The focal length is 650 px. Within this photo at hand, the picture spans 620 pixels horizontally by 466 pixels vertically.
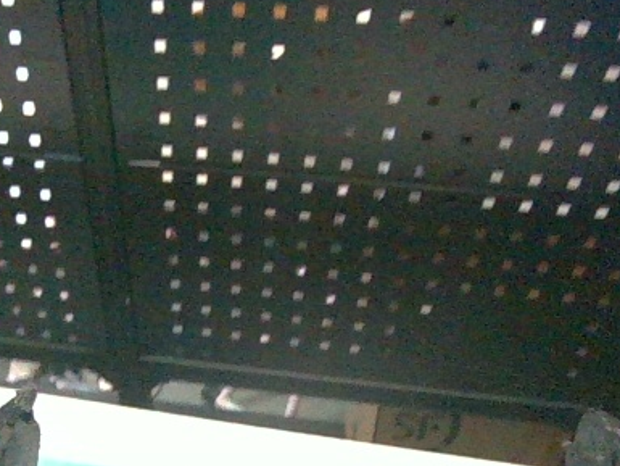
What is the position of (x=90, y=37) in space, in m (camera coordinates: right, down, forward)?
(-0.209, -0.186, 0.607)

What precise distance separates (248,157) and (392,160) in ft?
0.473

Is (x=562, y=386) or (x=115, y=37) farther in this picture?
(x=562, y=386)

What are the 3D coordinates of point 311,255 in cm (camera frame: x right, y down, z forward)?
(0.0, 2.6, 72.8)

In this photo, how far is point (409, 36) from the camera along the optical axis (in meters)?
0.593

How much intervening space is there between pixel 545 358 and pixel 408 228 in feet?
0.793

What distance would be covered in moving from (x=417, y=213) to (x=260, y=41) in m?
0.239

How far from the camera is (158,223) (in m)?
0.718

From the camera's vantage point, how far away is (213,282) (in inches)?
29.91

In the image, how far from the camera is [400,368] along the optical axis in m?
0.806

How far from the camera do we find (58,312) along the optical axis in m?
0.801

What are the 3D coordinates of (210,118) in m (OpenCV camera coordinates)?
(-0.101, -0.114, 0.646)

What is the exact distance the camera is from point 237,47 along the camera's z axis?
0.605m

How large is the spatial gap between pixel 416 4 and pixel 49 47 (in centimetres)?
34.5

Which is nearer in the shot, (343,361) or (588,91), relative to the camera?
(588,91)

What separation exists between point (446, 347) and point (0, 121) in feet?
1.853

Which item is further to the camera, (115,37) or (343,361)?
(343,361)

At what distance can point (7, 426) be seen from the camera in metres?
0.083

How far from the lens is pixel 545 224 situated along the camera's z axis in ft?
2.259

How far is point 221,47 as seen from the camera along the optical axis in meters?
0.606

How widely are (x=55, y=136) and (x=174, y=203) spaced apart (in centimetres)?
14.4
